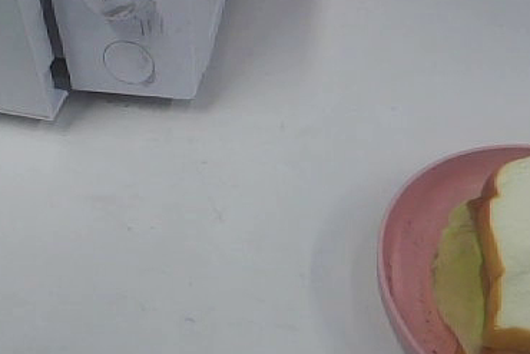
Seen in the photo, is the round button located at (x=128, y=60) positioned left or right of the pink plate located at (x=449, y=182)? -> Left
Relative to the pink plate located at (x=449, y=182), is the round button up or down in the image? -> Up
Would you say the round button is wider than 2 centimetres? -> Yes
